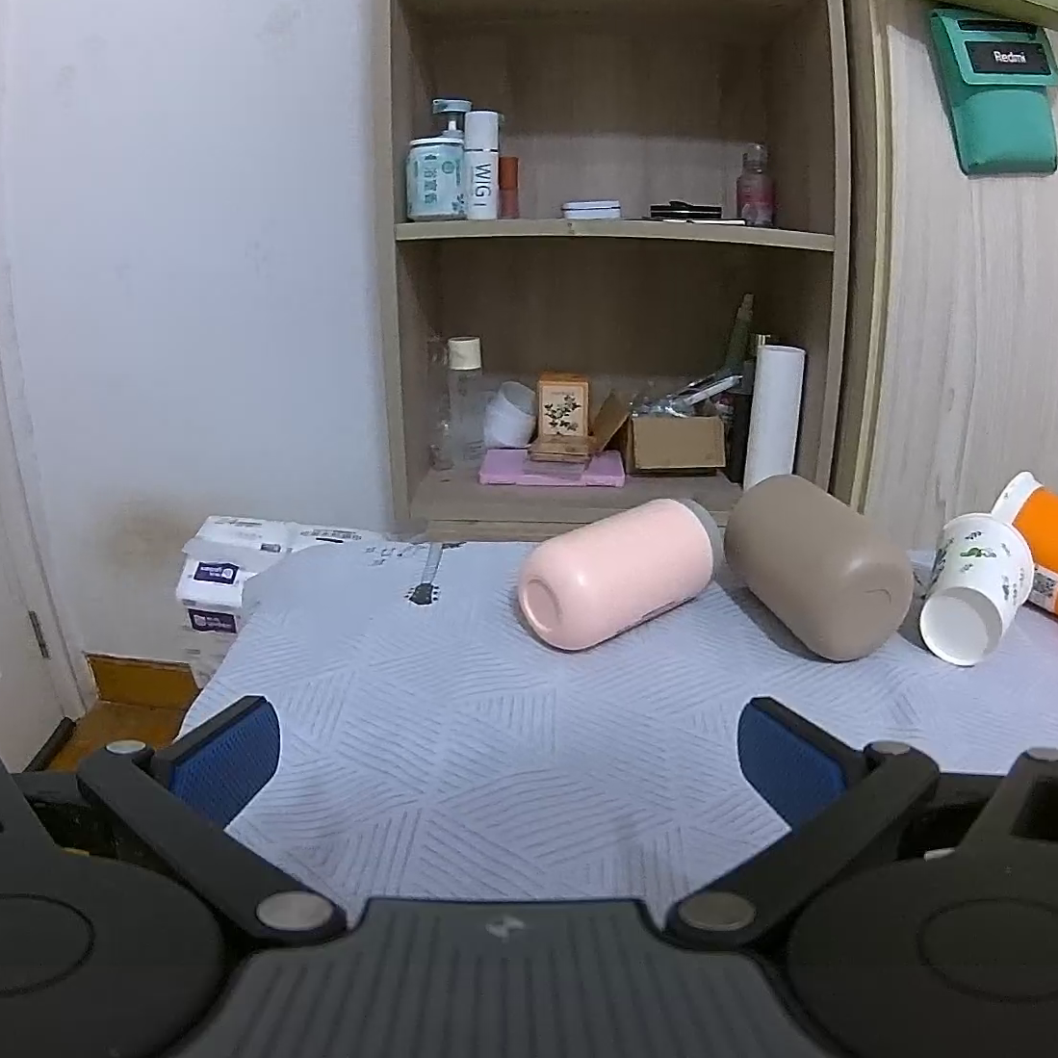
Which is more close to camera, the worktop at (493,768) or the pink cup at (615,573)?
Going with the worktop.
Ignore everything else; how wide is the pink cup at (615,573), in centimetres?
About 6.0cm, judging by the image.
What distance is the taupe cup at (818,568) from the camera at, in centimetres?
Estimated at 34.3cm.
